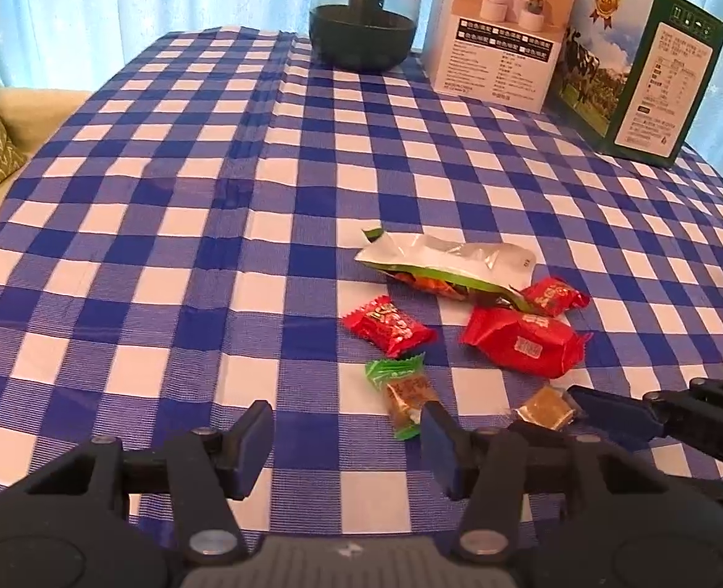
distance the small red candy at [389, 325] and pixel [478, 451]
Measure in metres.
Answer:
It comes to 0.124 m.
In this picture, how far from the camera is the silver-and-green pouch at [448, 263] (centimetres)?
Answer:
Looks like 24.8 cm.
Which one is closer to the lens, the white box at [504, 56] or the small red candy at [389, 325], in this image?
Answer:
Going with the small red candy.
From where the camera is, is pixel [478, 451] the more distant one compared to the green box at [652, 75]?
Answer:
no
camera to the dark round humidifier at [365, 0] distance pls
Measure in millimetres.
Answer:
444 mm.
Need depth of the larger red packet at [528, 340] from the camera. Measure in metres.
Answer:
I'd estimate 0.215 m.
